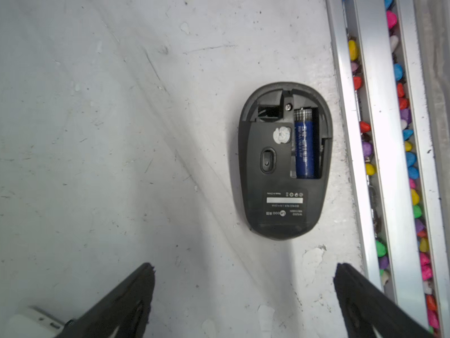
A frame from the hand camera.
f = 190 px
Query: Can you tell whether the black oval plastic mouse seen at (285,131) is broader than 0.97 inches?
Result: yes
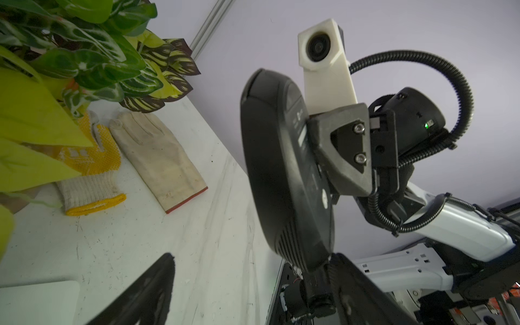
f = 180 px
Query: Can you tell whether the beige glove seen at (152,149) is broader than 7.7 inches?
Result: no
